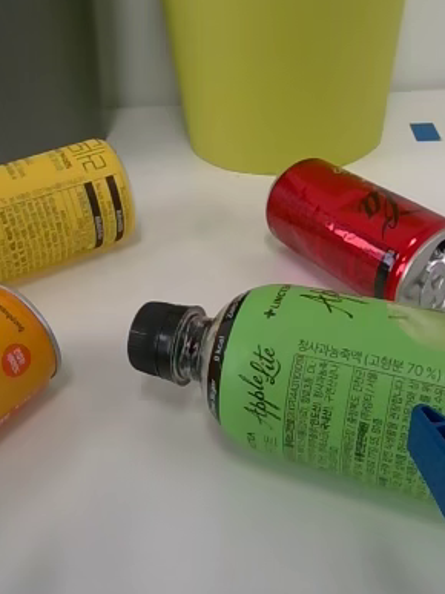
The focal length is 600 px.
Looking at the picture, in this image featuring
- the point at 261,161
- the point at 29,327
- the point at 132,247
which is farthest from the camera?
the point at 261,161

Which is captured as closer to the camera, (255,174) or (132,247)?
(132,247)

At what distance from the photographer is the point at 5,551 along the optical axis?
0.707 feet

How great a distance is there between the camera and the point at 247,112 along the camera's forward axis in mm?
415

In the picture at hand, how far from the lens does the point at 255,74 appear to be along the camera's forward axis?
39.5cm

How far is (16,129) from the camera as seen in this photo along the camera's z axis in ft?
1.456

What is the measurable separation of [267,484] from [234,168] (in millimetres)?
275

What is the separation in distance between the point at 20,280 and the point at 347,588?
0.243m

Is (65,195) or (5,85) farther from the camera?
(5,85)

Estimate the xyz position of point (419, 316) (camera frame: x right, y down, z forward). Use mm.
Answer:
(66, 6, 206)

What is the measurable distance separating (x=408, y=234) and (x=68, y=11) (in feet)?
1.002

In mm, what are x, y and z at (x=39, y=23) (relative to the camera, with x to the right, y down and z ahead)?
(-129, -193, 404)

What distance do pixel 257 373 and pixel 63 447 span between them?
0.320 feet

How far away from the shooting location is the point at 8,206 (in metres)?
0.314

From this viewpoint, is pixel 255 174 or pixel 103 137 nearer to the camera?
pixel 255 174

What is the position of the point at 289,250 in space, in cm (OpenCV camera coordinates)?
(3.9, -2.8, 36.0)

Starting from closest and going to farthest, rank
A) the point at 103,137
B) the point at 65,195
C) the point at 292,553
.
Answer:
1. the point at 292,553
2. the point at 65,195
3. the point at 103,137

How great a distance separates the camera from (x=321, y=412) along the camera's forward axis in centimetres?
19.9

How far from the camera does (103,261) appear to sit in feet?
1.195

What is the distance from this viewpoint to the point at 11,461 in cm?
24.7

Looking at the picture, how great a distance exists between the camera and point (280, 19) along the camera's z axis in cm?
36.8

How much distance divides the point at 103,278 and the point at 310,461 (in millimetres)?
181
